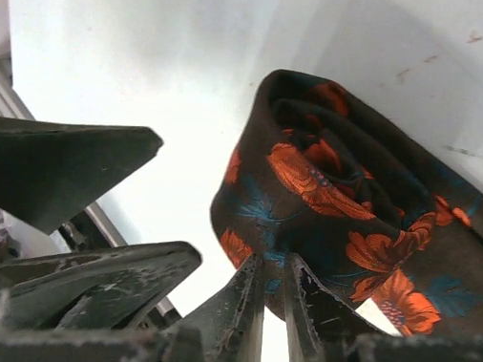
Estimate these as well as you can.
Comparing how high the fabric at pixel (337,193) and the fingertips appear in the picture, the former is higher.
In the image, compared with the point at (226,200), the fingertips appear lower.
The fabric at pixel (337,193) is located 1.5 in from the end effector's fingertips.
